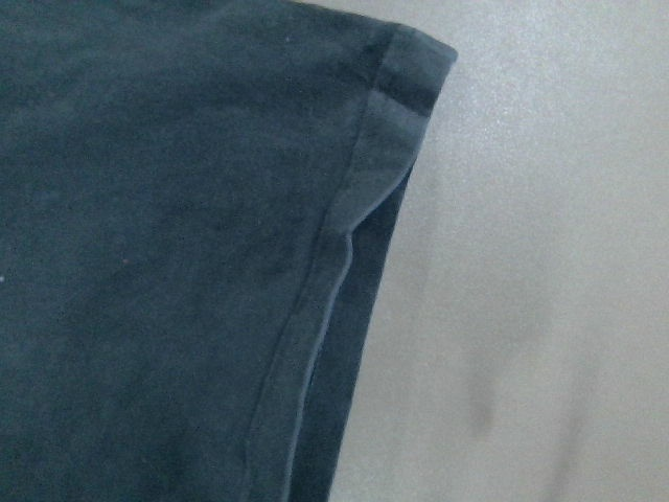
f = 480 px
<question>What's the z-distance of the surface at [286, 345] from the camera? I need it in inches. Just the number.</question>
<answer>6.3</answer>
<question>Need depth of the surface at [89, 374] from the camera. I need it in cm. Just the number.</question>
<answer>15.8</answer>
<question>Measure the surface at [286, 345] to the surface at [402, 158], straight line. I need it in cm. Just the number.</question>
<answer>7.5</answer>
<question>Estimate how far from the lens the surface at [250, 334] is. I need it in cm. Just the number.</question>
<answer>16.1</answer>
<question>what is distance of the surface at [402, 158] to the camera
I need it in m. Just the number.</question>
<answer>0.167</answer>
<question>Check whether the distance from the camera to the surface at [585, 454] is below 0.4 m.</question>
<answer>yes</answer>
